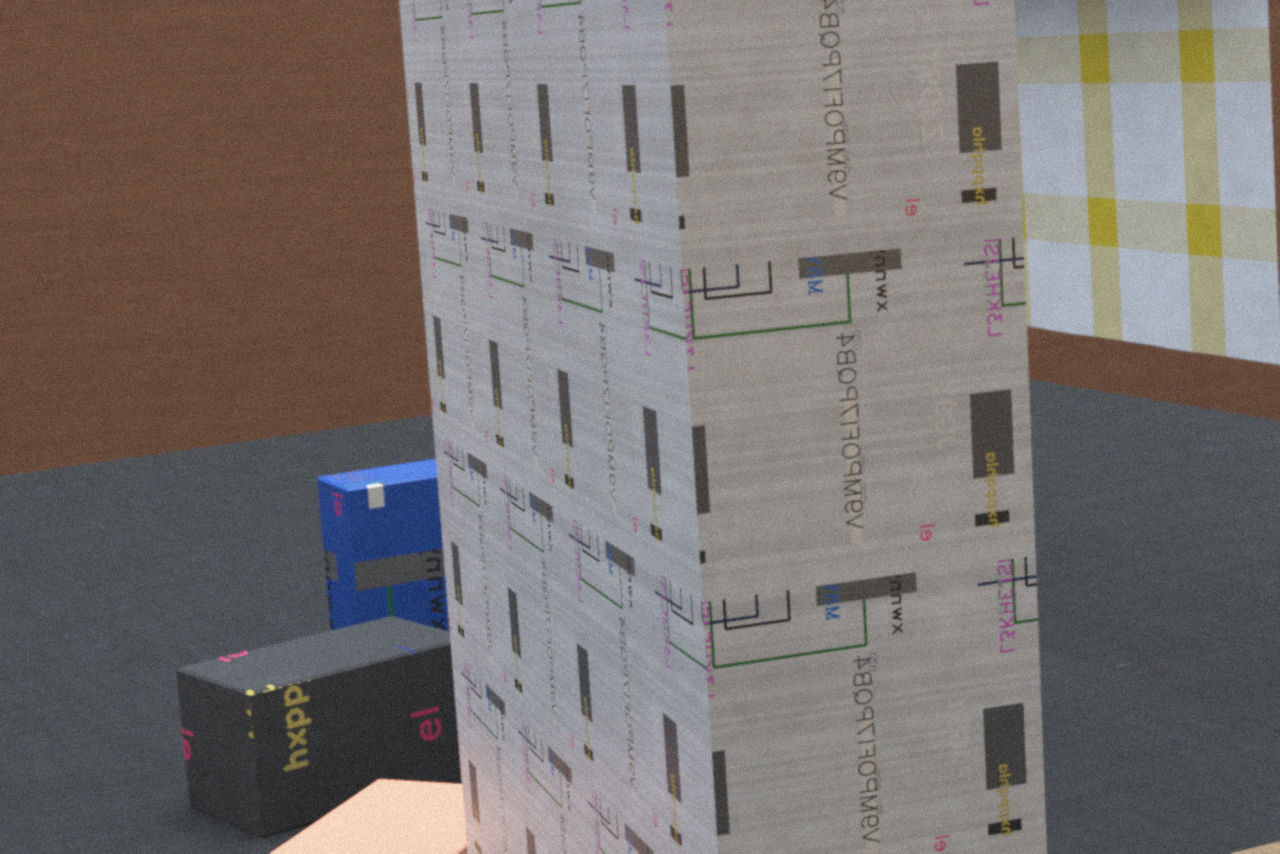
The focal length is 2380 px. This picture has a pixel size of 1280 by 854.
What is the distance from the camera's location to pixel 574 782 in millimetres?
459

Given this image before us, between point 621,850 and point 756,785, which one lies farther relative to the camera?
point 621,850

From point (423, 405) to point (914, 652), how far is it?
10.985 ft

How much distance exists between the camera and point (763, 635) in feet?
1.23

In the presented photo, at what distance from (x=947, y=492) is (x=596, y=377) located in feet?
0.22

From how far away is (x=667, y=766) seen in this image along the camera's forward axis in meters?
0.40

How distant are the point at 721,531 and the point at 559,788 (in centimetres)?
12.0

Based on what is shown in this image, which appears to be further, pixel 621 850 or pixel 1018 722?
pixel 621 850

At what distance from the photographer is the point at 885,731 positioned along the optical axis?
0.38 meters

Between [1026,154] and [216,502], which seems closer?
[1026,154]

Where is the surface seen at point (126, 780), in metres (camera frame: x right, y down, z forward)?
(-0.160, 0.110, 0.742)

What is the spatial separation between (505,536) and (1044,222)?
0.973 feet

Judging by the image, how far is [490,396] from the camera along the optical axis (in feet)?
1.61

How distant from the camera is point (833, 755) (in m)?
0.38

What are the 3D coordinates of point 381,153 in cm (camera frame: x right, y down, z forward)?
(-39.5, -41.7, 363.8)

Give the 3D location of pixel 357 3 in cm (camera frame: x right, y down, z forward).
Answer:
(-42.6, -63.9, 359.8)

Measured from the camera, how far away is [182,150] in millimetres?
3591

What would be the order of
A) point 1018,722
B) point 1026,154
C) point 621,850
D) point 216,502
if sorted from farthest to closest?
point 216,502 → point 1026,154 → point 621,850 → point 1018,722

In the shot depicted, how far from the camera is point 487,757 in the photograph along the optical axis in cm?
53.2

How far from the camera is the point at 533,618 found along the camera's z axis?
476 mm

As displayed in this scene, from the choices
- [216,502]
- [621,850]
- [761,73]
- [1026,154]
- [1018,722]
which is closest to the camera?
[761,73]

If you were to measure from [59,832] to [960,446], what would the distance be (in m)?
0.40

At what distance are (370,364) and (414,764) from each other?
300.3 centimetres
